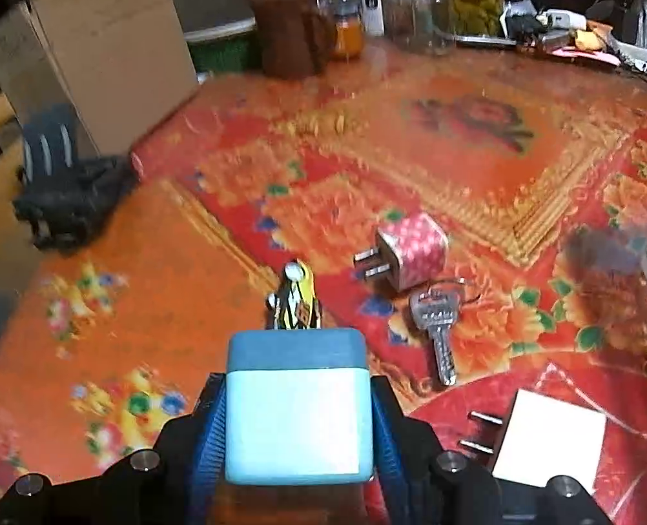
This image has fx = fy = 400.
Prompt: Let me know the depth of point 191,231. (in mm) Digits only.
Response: 272

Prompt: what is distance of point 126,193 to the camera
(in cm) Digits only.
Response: 32.0

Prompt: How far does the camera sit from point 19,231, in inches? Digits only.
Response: 12.6

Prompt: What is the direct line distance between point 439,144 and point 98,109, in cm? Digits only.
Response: 32.4

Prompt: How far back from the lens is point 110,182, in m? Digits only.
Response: 0.292

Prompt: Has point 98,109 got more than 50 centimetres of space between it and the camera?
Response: no

